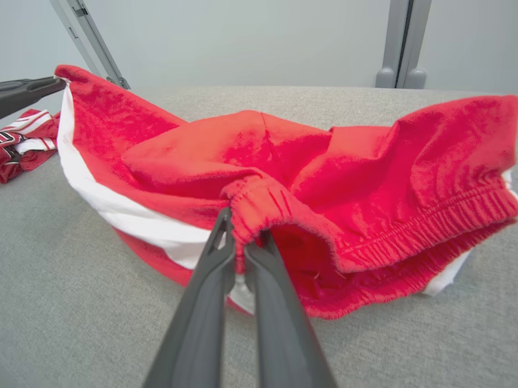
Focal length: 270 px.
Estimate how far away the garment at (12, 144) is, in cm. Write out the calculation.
Real size ≈ 8.4 cm
Edge pixels: (3, 127), (27, 171)
Size in the image = √((27 - 3)² + (171 - 127)²) = 50 px
Depth = focal length · real size / size in the image = 270 · 8.4 / 50 = 45.4 cm
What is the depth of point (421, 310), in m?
0.167
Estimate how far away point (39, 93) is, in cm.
24.5
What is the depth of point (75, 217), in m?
0.320
